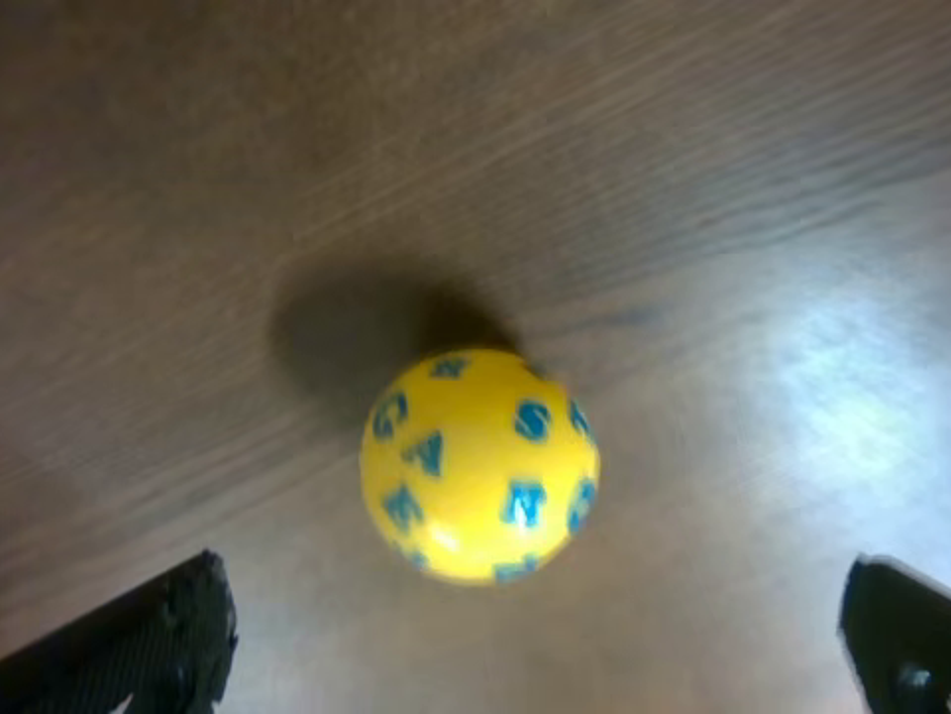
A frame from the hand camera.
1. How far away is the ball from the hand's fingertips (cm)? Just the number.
6.1
